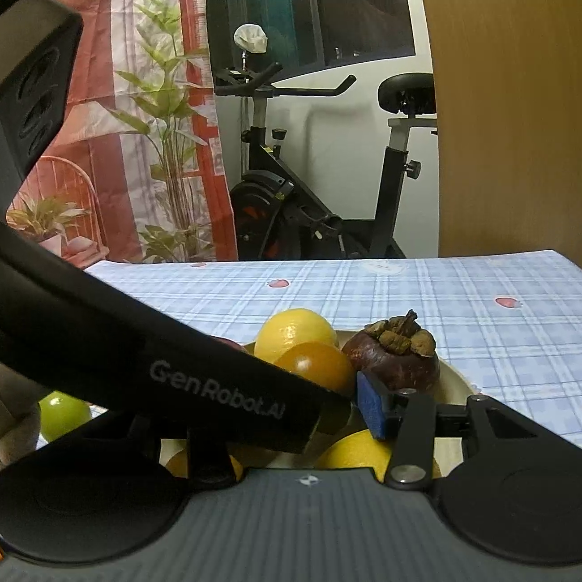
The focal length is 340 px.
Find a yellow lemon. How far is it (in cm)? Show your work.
Position in the image: (290, 328)
Endpoints: (255, 343), (328, 323)
Size in pixels = √((328 − 255)² + (343 − 323)²) = 76 px
Real size ≈ 4.8 cm
Depth = focal length × real size ÷ size in pixels = 340 × 4.8 ÷ 76 = 21.5 cm
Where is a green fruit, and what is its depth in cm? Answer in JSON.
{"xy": [64, 413], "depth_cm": 16.6}
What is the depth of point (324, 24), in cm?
114.6
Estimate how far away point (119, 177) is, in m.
0.875
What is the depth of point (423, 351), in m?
0.169
